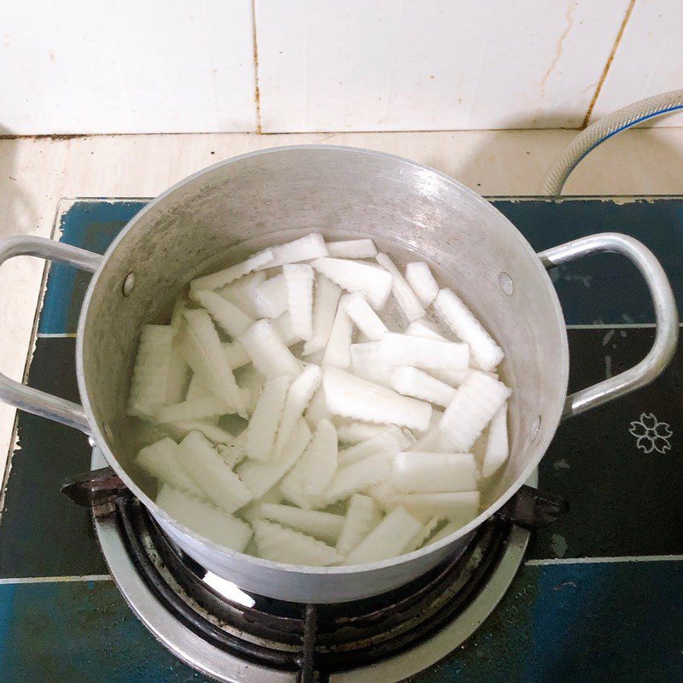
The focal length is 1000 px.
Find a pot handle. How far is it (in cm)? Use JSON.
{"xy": [661, 316], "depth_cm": 42.8}
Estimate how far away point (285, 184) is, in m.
0.530
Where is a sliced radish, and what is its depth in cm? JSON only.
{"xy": [371, 401], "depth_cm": 51.9}
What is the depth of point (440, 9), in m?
0.613
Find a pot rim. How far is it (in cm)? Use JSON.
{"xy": [349, 568], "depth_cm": 38.4}
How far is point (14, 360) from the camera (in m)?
0.599
